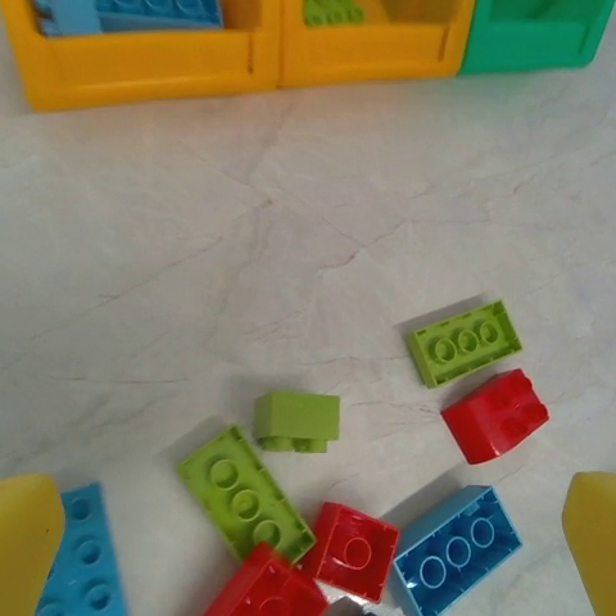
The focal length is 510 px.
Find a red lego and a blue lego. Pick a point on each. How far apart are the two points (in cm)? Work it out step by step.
Red lego: at (488, 422), depth ≈ 25.8 cm
Blue lego: at (451, 548), depth ≈ 23.7 cm
Gap in the image plane ≈ 6.0 cm
Depth gap = 25.8 - 23.7 = 2.1 cm
Distance = √(gap in the image plane² + depth gap²) = √(6.0² + 2.1²) = 6.4 cm
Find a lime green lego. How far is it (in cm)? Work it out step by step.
Position in the image: (226, 475)
Opposite edges: (217, 526), (275, 484)
Size in the image = √((275 - 217)² + (526 - 484)²) = 72 px
Actual size ≈ 3.0 cm
Depth = focal length × actual size / size in the image = 510 × 3.0 / 72 = 21.2 cm
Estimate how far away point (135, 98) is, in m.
0.24
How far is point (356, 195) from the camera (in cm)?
29.4
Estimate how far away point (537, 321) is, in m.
0.31
